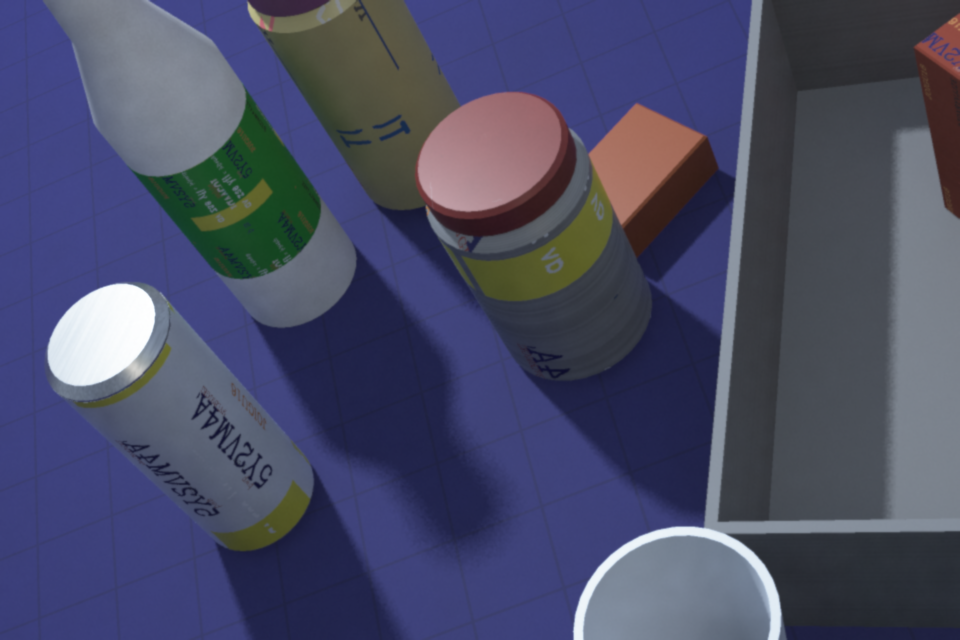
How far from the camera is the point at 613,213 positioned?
2.028 ft

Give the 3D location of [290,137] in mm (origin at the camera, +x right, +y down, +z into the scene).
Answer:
(-98, -95, 809)

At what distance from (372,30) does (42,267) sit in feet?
0.862

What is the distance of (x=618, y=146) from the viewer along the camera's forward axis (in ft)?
2.270

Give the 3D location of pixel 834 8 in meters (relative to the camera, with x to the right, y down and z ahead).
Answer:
(0.149, -0.131, 0.655)

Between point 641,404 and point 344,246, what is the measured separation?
0.569 feet

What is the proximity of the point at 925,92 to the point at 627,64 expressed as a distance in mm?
200

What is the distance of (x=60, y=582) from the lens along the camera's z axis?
69.6 centimetres

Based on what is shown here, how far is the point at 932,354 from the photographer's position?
1.977ft

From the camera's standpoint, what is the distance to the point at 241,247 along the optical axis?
2.248ft

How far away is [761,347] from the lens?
595 millimetres

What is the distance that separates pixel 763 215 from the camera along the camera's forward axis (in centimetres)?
61.4

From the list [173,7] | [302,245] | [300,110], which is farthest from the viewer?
[173,7]

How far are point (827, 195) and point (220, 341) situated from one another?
0.291 m

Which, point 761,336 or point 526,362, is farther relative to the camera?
point 526,362

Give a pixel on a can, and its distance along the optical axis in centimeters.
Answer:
(179, 415), 58.8 centimeters

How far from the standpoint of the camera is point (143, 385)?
1.868 ft

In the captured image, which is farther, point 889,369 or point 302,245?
point 302,245
